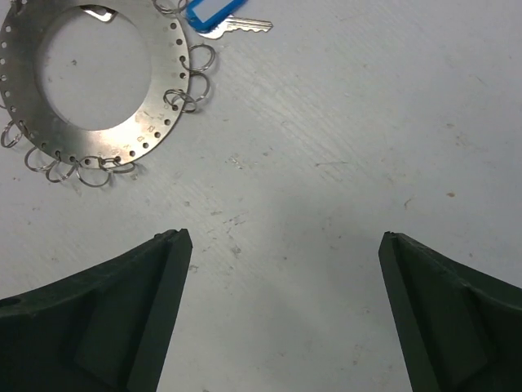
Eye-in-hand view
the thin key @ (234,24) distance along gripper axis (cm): 16.6
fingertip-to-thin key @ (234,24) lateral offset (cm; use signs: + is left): 3.6
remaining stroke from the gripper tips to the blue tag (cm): 17.1
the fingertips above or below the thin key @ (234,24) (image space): below
